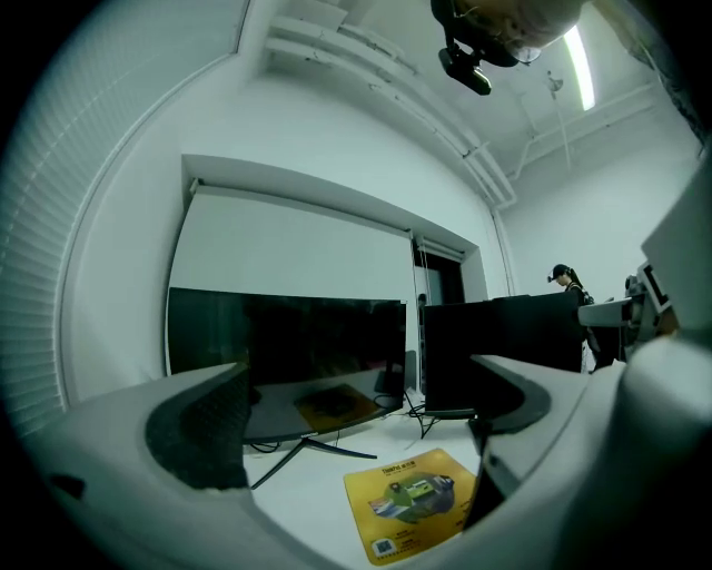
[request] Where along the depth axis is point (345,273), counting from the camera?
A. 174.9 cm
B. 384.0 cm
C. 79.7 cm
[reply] C
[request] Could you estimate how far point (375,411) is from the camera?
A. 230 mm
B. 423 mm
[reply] B
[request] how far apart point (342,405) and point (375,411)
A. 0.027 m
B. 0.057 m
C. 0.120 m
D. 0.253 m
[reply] C
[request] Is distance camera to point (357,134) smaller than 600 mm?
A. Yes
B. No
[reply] B
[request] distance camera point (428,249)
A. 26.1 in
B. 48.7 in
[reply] B
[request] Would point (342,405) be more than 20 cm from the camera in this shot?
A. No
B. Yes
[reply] B
